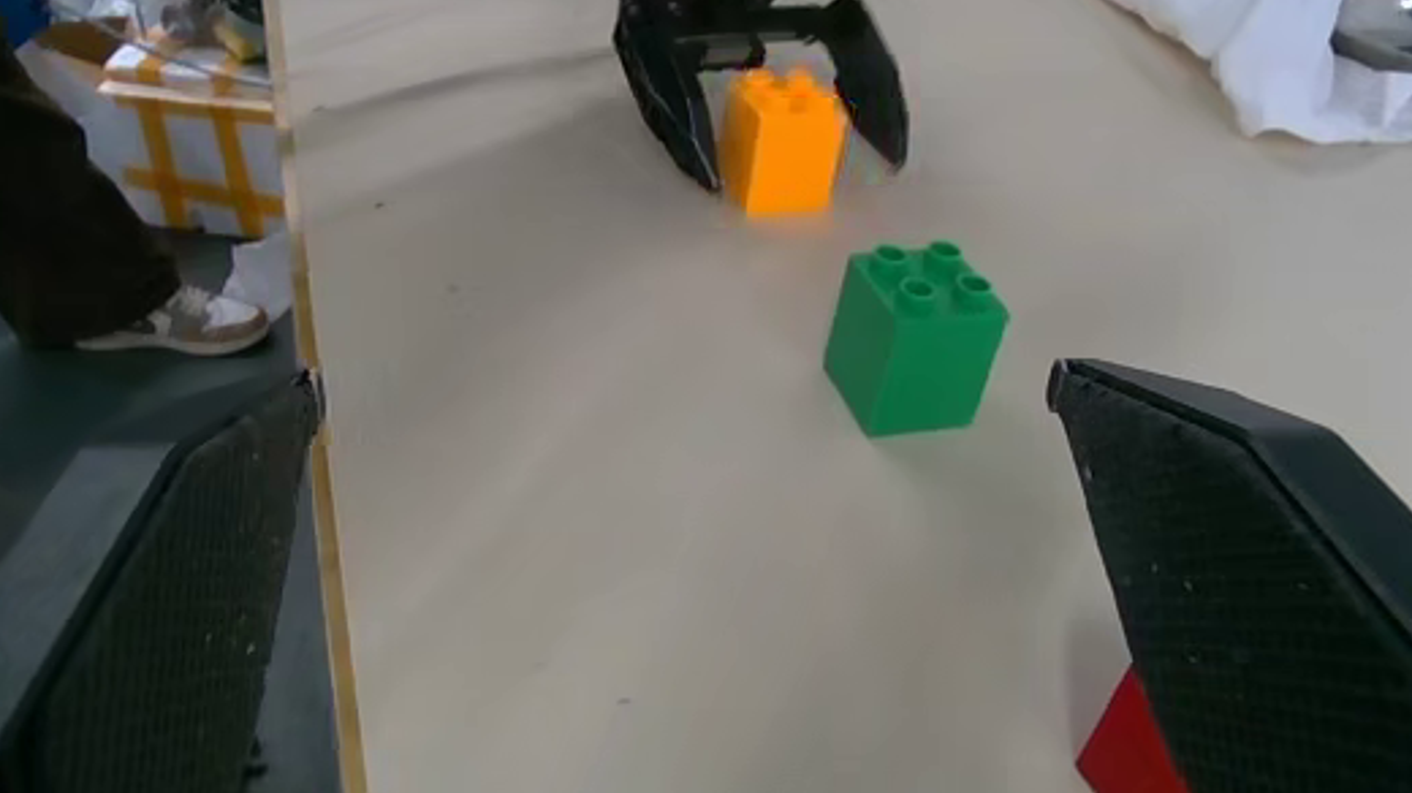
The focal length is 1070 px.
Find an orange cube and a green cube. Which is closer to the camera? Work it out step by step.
Orange cube: pixel (786, 139), depth ≈ 35.4 cm
Green cube: pixel (916, 338), depth ≈ 26.3 cm
Depths: 26.3 < 35.4
Closer to the camera: green cube
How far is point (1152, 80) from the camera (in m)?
0.507
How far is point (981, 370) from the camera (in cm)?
27.4
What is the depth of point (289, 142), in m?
0.385
